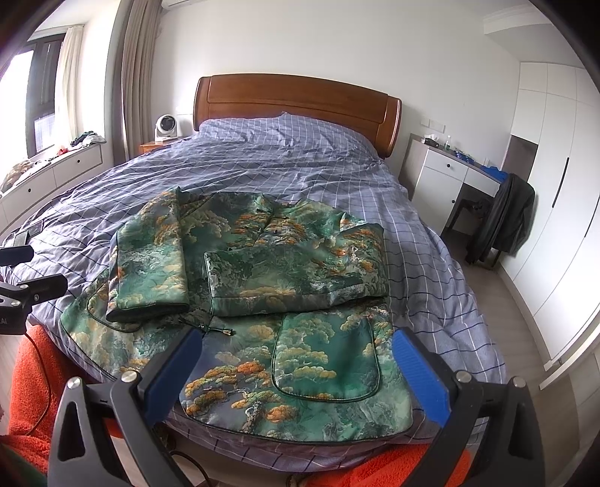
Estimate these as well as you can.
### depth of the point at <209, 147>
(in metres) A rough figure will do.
1.2

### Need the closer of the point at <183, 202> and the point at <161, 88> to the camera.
point at <183, 202>

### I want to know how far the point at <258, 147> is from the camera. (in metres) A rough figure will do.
1.3

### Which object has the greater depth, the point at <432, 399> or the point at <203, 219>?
point at <203, 219>

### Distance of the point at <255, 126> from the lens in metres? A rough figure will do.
1.5

